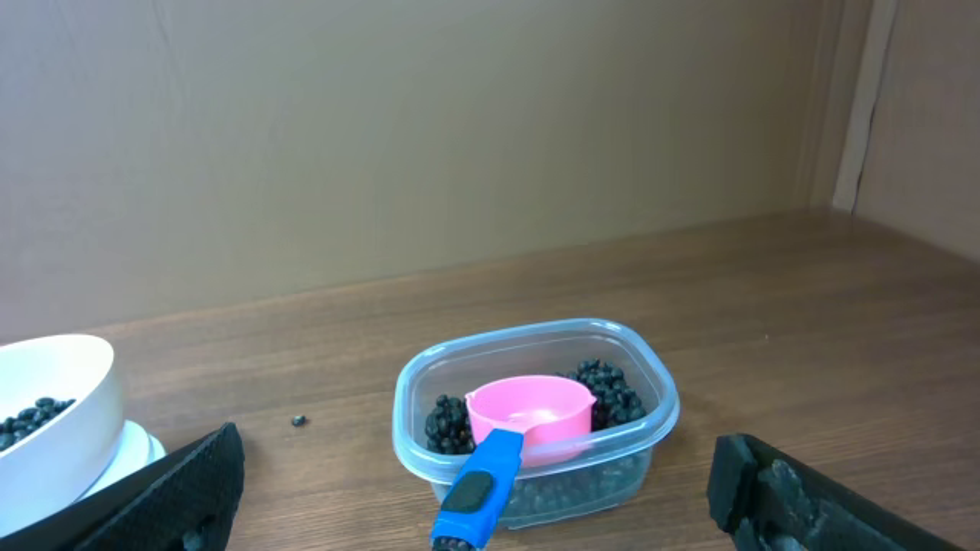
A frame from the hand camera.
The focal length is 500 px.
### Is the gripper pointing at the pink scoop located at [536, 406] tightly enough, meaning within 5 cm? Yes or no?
no

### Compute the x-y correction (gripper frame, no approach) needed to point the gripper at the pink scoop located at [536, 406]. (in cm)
right 3.0, down 12.8

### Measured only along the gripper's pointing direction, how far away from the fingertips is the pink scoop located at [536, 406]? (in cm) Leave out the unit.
17.1

